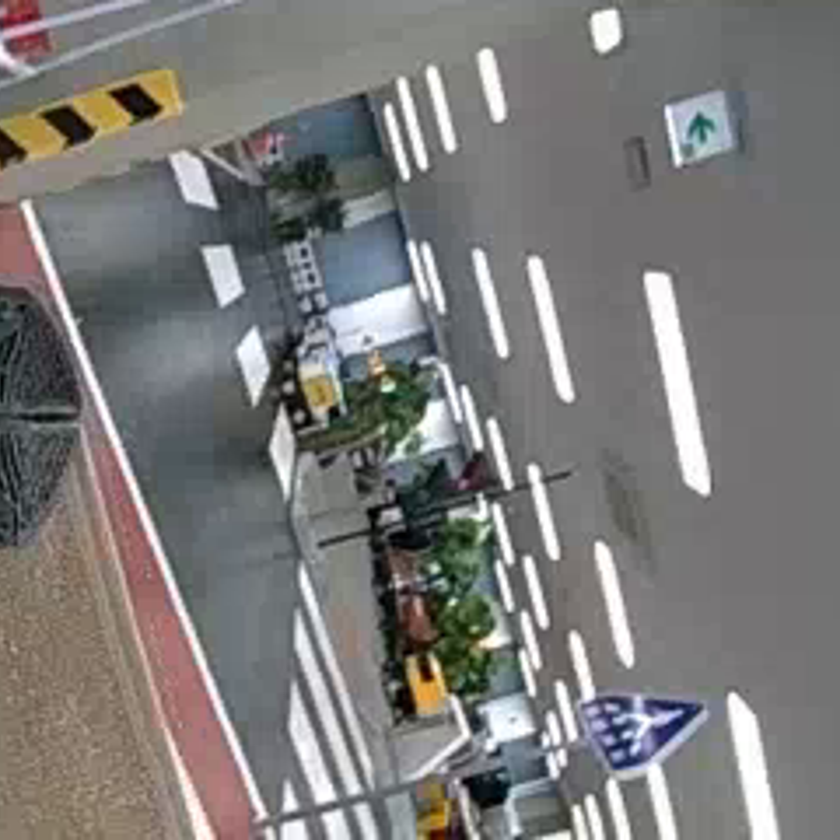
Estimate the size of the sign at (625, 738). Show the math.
Actual span: about 40.0 cm
Edge pixels: (586, 738), (687, 738)
Span in pixels = 687 - 586 = 101 px
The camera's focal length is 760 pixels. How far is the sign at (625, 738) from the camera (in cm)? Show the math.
Distance = focal length * actual span / span in pixels = 760 * 40.0 / 101 = 301.0 cm
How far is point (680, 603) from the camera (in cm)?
533.4
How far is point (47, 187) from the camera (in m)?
2.565
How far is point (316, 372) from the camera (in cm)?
889.7
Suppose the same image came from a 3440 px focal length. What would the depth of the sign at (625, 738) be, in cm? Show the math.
Distance = focal length * actual span / span in pixels = 3440 * 40.0 / 101 = 1362.4 cm
